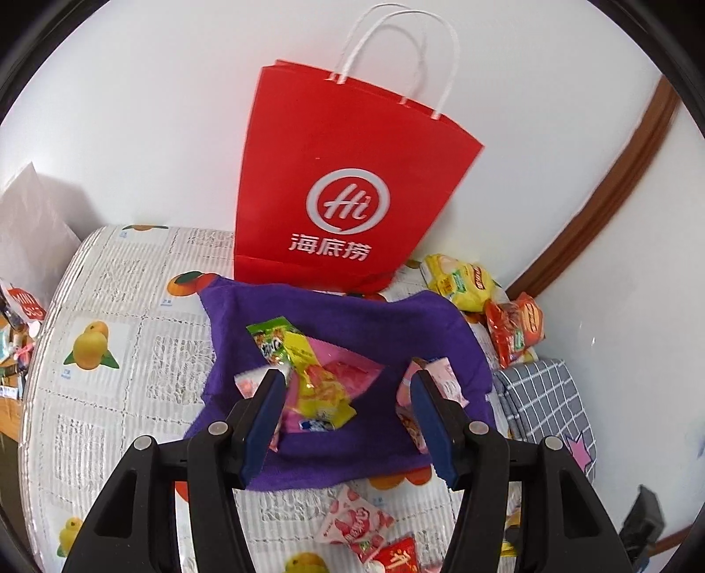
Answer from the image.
The distance from the camera to point (533, 342) is 456 millimeters.
Point (380, 317) is farther from the camera than point (261, 240) by 75 millimeters.
The camera's distance to point (172, 320) comes out to 278 millimeters.
In this photo, of point (365, 128) and point (358, 94), the one closer to the camera is point (358, 94).
Straight-line distance, point (358, 94) to point (264, 520): 385 millimeters.
The direct distance between point (533, 342) and point (172, 320) works out to 621 millimeters.
